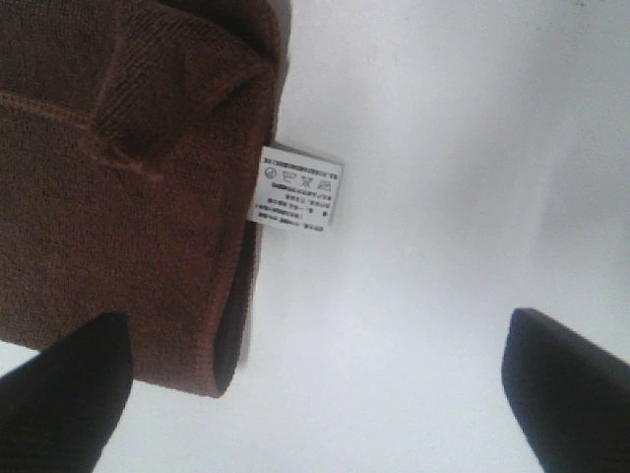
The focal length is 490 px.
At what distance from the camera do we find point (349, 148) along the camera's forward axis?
0.16m

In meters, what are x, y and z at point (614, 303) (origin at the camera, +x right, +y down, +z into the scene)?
(0.100, 0.028, 0.167)

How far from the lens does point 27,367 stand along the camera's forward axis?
0.09 meters

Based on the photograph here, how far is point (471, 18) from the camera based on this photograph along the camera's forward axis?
5.72 inches

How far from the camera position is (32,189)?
0.17 m

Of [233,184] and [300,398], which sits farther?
[300,398]

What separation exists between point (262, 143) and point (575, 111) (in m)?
0.10

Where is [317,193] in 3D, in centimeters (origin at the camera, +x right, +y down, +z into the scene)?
(0.1, -0.8, 16.2)

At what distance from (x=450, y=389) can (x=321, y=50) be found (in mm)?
131

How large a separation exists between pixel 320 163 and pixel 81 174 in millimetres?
81

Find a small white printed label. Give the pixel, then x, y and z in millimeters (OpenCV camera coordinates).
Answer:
[297,186], at (-6, -11, 160)

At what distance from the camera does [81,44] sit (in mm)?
150

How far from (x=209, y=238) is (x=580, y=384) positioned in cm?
11.4

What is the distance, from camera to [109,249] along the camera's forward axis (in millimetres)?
174

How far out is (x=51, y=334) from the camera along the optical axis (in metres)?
0.19

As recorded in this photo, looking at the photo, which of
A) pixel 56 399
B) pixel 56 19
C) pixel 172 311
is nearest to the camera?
pixel 56 399

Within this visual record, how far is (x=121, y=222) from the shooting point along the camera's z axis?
170mm

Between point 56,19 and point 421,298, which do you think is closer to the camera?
point 56,19
